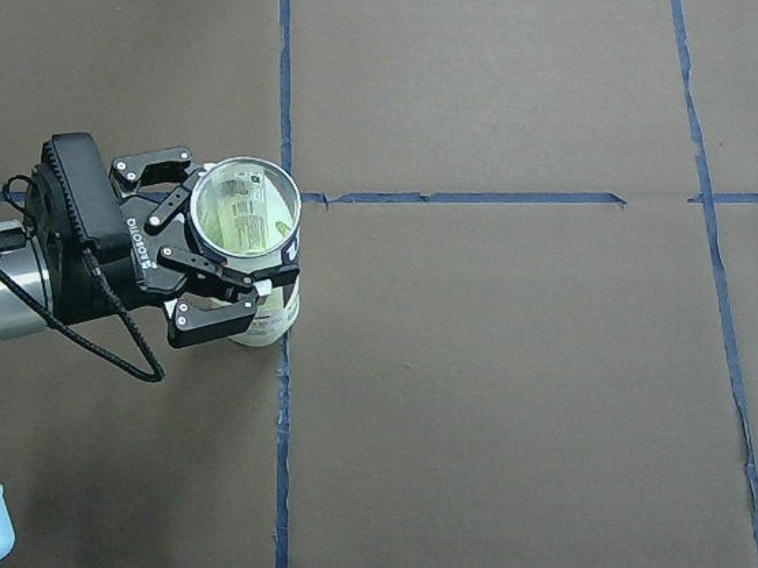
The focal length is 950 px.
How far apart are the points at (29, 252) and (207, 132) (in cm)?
36.9
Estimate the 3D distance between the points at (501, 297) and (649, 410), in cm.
16.0
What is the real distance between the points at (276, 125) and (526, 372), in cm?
33.7
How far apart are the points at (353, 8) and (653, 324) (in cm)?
43.3
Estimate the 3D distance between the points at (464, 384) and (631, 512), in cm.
17.4
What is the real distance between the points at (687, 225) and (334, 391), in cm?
36.9
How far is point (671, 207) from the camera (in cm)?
89.7
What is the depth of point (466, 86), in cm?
94.0
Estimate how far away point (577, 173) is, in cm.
90.6
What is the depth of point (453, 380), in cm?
83.5
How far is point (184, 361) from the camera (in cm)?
84.5
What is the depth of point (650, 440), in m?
0.819
